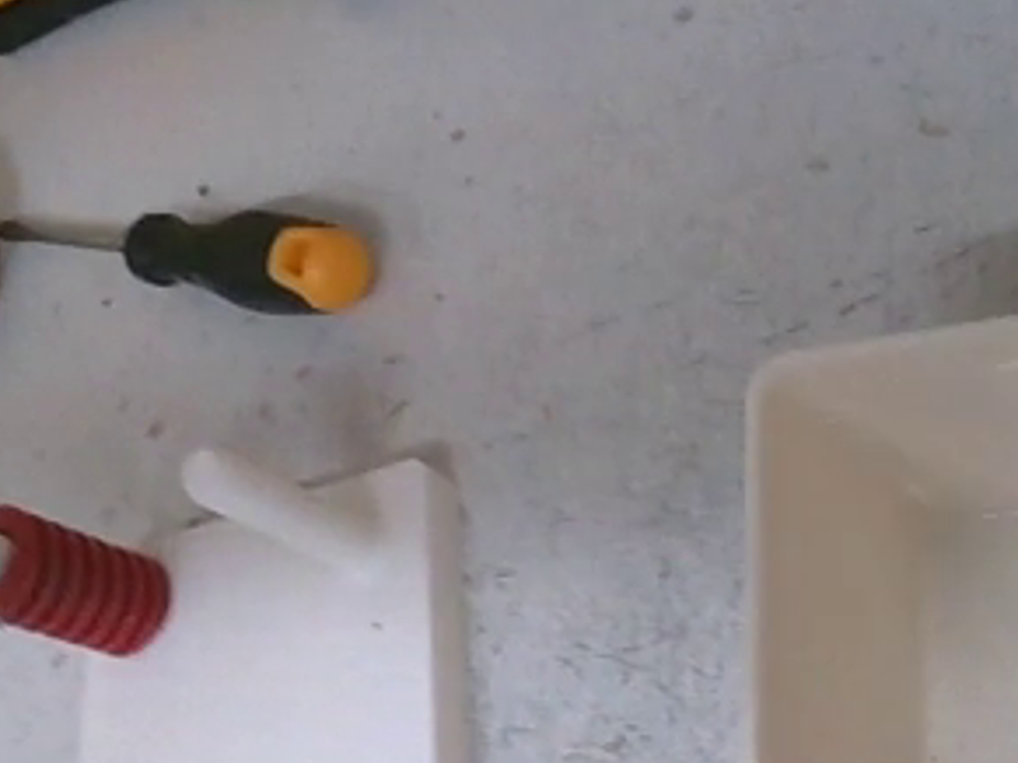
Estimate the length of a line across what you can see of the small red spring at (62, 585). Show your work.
Physical size ≈ 2.7 cm
Edge pixels: (46, 634), (79, 535)
Apparent size = √((79 - 46)² + (634 - 535)²) = 104 px
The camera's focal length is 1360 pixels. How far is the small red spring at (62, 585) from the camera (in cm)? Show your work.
Distance from the camera = focal length · physical size / apparent size = 1360 · 2.7 / 104 = 35.3 cm
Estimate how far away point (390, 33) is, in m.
0.417
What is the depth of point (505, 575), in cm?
33.0
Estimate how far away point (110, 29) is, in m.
0.510
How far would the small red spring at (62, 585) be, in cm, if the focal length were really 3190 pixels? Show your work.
Distance from the camera = focal length · physical size / apparent size = 3190 · 2.7 / 104 = 82.8 cm
